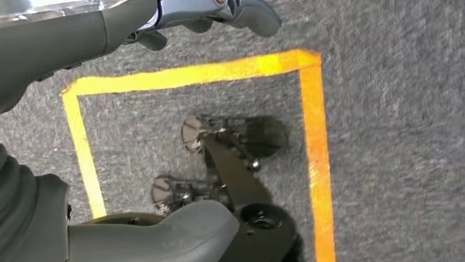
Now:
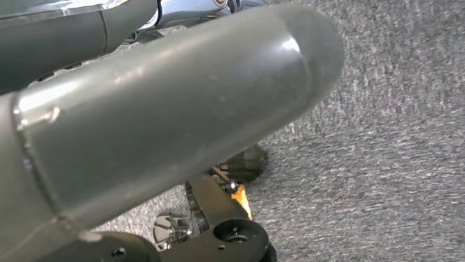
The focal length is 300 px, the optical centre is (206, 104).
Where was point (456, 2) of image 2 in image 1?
out of view
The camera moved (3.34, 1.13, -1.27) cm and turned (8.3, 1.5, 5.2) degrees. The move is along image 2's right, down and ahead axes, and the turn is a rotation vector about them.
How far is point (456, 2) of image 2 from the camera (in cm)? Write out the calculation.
Same point in image 1: out of view, so can't triangulate
Depth ≈ 20.8 cm
